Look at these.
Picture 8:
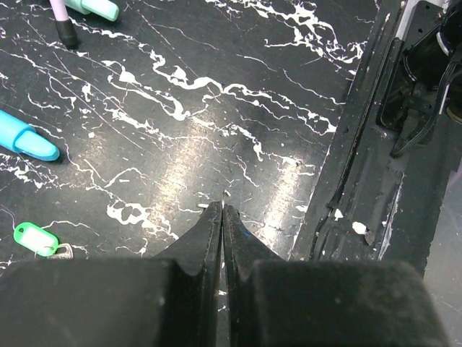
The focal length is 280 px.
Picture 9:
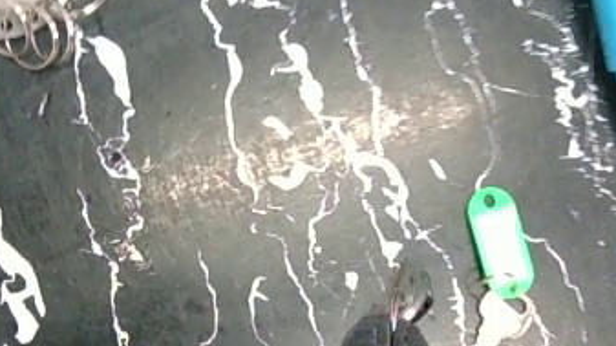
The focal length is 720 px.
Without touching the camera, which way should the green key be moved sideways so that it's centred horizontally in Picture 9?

left

